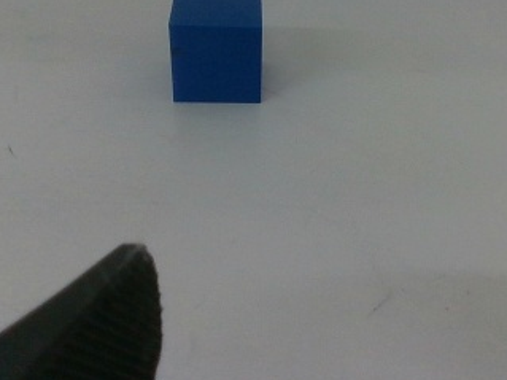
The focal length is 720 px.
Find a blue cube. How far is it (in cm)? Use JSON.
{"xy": [220, 43], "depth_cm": 40.9}
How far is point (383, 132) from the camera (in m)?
0.42
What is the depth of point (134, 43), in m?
0.49
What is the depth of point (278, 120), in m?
0.42
